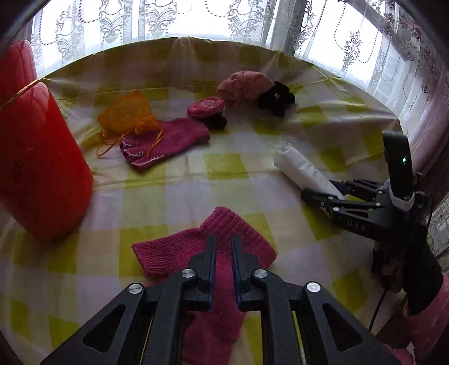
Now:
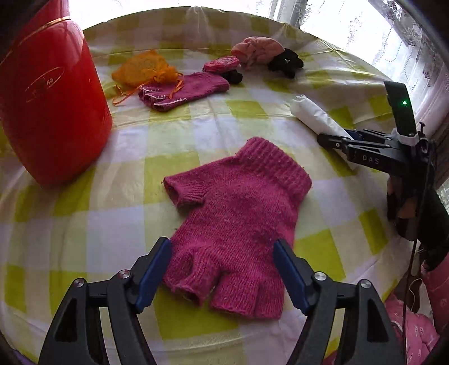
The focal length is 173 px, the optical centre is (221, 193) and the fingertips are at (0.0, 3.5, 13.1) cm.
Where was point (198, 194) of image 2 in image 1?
[161, 267]
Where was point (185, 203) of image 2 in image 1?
[150, 275]
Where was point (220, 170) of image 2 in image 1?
[184, 243]
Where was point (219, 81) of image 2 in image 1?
[199, 132]
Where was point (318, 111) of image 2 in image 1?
[304, 163]
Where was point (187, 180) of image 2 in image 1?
[151, 252]
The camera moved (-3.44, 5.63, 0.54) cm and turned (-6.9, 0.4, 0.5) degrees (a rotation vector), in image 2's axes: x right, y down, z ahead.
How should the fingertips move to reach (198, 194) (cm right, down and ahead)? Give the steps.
Same point in image 1: (161, 267)
Lens distortion: too large to triangulate
Estimated depth ≈ 13.7 cm
Right of the camera = (x - centre x) * depth / focal length = (198 - 221) * 13.7 / 173 = -1.8 cm
Down from the camera = (y - centre y) * depth / focal length = (194 - 193) * 13.7 / 173 = 0.1 cm
From the fingertips = (right, down, depth) - fingertips = (-1.8, 0.1, 13.7) - (0.0, 3.5, 13.1) = (-1.8, -3.4, 0.6) cm
Between the fingers? no
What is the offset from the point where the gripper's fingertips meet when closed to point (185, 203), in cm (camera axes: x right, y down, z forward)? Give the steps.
Same point in image 1: (150, 275)
Lens distortion: too large to triangulate
Estimated depth ≈ 13.4 cm
Right of the camera = (x - centre x) * depth / focal length = (185 - 221) * 13.4 / 173 = -2.8 cm
Down from the camera = (y - centre y) * depth / focal length = (203 - 193) * 13.4 / 173 = 0.8 cm
From the fingertips = (right, down, depth) - fingertips = (-2.8, 0.8, 13.4) - (0.0, 3.5, 13.1) = (-2.8, -2.7, 0.3) cm
Between the fingers? no
